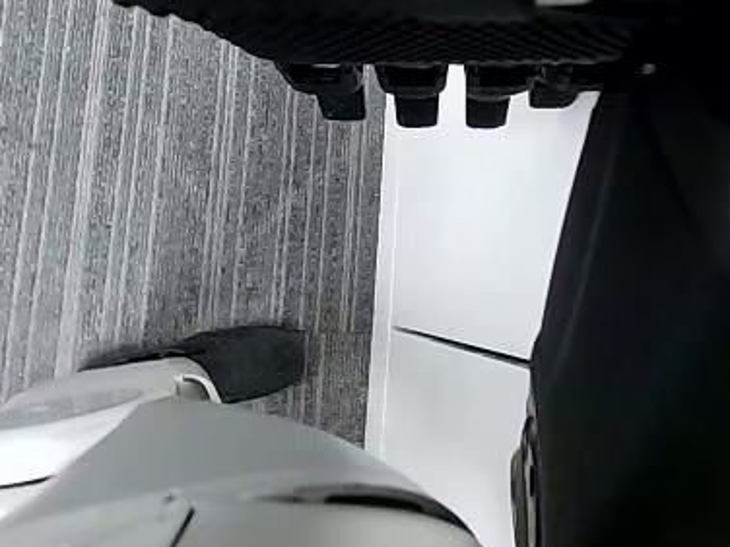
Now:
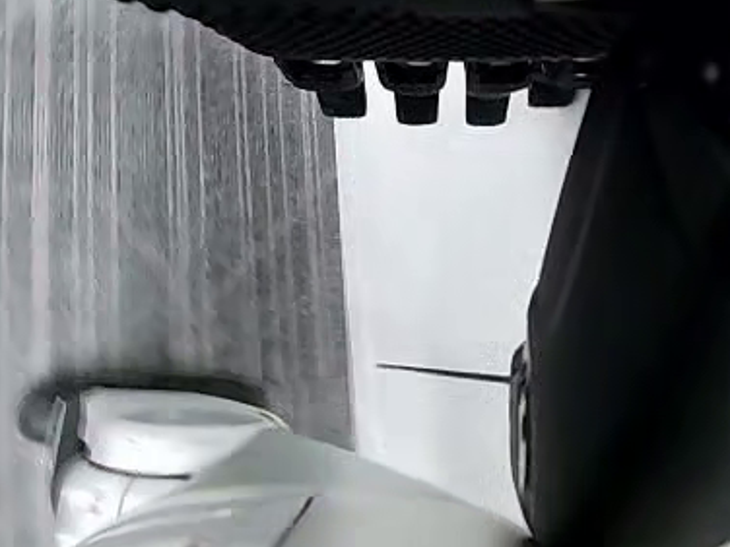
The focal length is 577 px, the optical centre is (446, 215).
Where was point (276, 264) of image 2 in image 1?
[313, 217]
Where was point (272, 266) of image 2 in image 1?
[309, 219]
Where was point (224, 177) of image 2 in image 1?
[273, 122]
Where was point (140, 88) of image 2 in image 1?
hidden
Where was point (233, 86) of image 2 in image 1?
hidden
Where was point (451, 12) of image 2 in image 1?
on the gripper
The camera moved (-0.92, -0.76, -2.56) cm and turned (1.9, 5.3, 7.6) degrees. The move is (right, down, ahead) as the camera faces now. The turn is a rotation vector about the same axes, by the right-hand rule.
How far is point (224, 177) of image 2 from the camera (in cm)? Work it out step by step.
Same point in image 1: (273, 122)
Lens distortion: small
Without the rotation = (273, 122) rotated by (-1.9, -5.3, -7.6) degrees = (204, 167)
Parallax in x = 204 − 224 = -20 px
Pixels from centre = 204 − 446 = -242 px
Depth = (focal length × move right − pixels from centre × move ahead) ÷ parallax = (577 × (-0.92) − (-242) × (-2.56)) ÷ (-20) = (-530.84 − 619.52) ÷ (-20) = -1150.36 ÷ (-20) = 57.5 cm
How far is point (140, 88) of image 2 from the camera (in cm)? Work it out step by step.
Same point in image 1: hidden, so can't triangulate
Depth by eye ≈ 57.4 cm
